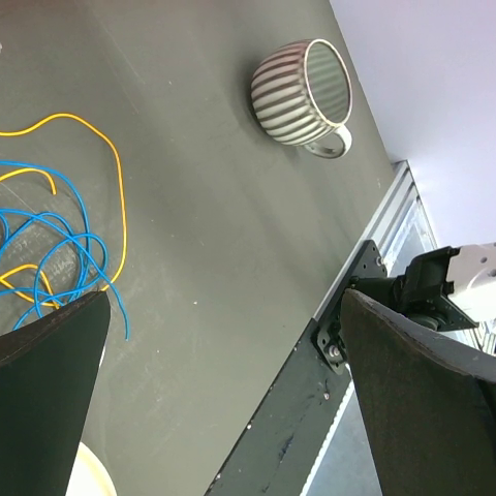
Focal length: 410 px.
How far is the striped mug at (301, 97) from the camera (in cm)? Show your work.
True span ≈ 9.8 cm
Endpoints: (301, 41), (301, 145)
Apparent span = 145 − 41 = 104 px
Depth = focal length × true span ÷ apparent span = 410 × 9.8 ÷ 104 = 38.6 cm
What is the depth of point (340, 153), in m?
0.446
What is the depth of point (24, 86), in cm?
27.2
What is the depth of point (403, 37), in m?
0.580
